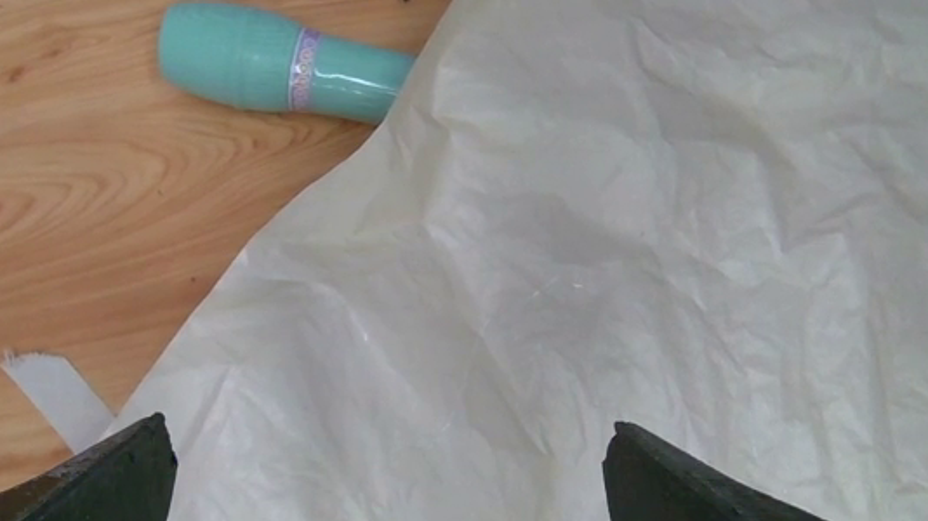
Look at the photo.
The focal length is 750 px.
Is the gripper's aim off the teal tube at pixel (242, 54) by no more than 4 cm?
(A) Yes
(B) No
B
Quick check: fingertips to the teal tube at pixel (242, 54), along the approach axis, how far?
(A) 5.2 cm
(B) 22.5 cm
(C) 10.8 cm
B
